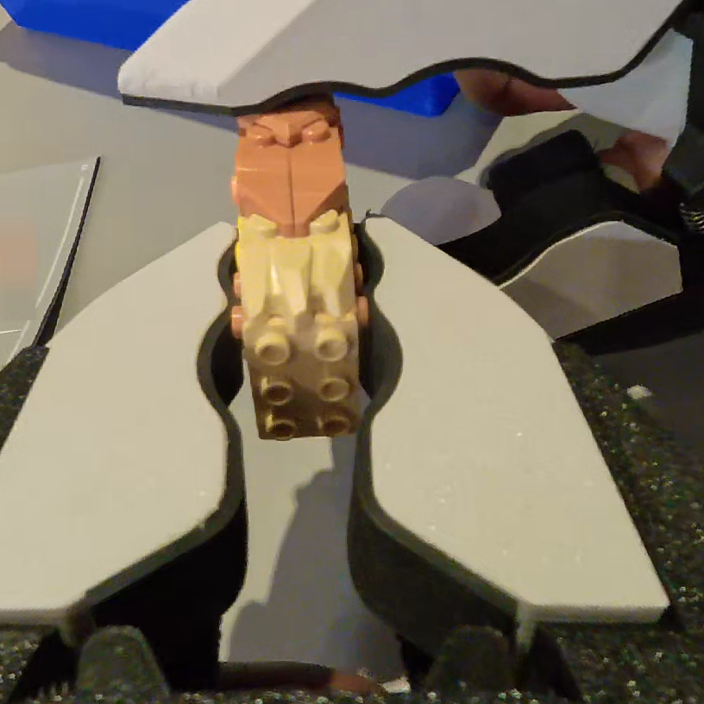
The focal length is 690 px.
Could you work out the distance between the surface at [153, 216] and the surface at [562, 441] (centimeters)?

22.5 centimeters

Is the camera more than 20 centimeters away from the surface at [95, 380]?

nope

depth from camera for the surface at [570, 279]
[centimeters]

14.0 centimeters

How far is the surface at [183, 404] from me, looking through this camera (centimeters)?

8.4 centimeters

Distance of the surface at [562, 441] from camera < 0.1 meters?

yep

